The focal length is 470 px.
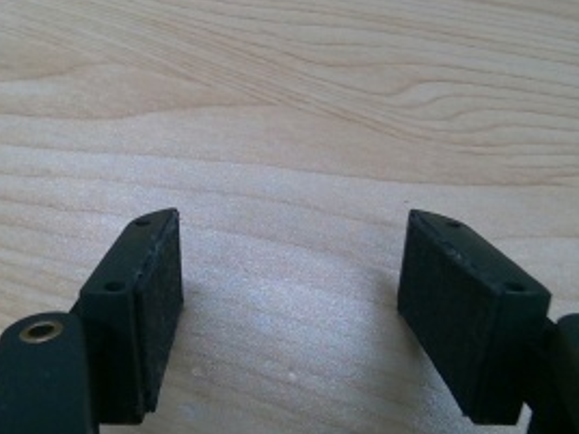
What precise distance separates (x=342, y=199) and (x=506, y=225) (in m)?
0.044

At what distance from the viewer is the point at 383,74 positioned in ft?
0.501

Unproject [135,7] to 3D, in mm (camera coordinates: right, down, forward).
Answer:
(-54, -73, 161)

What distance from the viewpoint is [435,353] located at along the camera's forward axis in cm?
8.6

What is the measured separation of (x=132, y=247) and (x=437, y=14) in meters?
0.141

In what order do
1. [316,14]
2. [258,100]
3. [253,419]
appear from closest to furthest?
[253,419]
[258,100]
[316,14]

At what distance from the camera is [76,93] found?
140 mm

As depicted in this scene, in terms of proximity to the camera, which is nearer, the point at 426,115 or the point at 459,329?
the point at 459,329

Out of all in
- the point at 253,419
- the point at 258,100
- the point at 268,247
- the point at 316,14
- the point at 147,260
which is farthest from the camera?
the point at 316,14

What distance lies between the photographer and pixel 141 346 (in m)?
0.067

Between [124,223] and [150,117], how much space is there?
1.42 inches

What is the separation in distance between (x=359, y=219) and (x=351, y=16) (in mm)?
80

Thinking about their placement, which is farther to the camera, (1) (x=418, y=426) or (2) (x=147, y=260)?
(1) (x=418, y=426)

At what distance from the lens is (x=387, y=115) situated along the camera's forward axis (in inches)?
5.69

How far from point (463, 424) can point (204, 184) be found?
8.4 centimetres

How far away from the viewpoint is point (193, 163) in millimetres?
130

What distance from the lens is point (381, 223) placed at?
0.411 ft

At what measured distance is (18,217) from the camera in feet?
0.386

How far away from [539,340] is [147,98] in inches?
4.68

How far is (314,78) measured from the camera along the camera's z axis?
0.491ft

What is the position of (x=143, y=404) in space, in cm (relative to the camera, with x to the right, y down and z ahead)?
(-2.2, 2.9, 6.9)

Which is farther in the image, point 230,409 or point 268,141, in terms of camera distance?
point 268,141

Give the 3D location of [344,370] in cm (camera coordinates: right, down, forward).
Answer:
(1.2, 3.4, 10.5)
